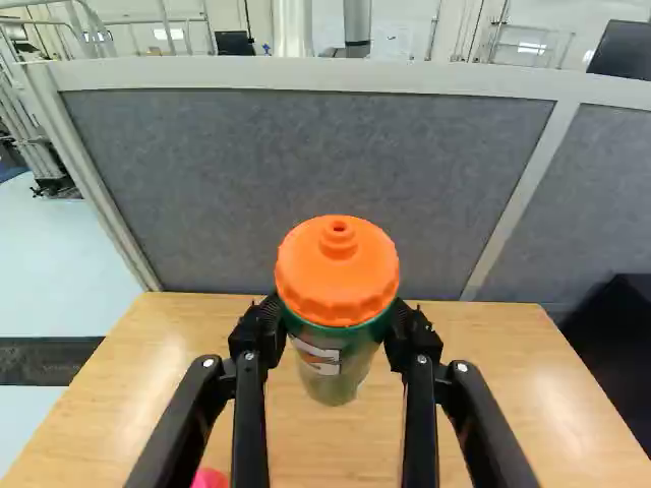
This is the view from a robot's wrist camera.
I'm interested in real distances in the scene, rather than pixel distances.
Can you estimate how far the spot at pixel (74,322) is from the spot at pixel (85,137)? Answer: 151.4 cm
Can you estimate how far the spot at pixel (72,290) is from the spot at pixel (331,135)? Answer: 207.4 cm
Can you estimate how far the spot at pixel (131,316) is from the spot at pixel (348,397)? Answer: 61.3 cm
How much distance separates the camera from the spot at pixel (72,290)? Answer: 153.0 cm
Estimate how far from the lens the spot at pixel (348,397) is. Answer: 22.2 cm
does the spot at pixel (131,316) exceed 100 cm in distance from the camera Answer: No
